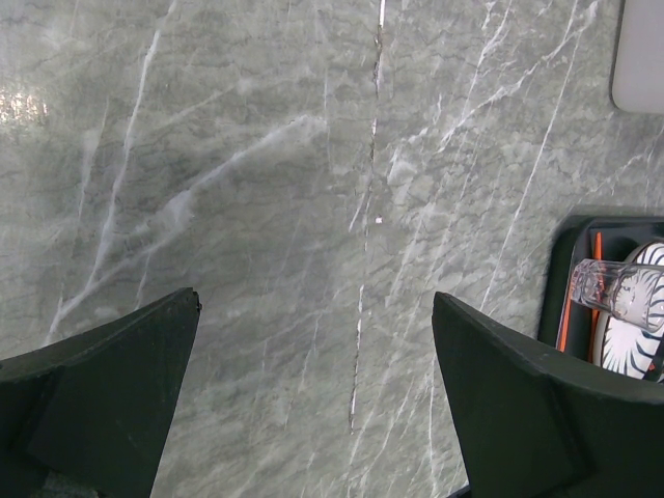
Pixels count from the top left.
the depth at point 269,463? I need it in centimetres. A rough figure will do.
About 25 centimetres.

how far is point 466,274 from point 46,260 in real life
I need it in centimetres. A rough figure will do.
About 27 centimetres.

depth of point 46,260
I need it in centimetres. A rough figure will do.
About 16 centimetres.

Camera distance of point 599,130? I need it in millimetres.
About 391 millimetres.

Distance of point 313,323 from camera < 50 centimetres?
Yes.

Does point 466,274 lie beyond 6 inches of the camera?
Yes.

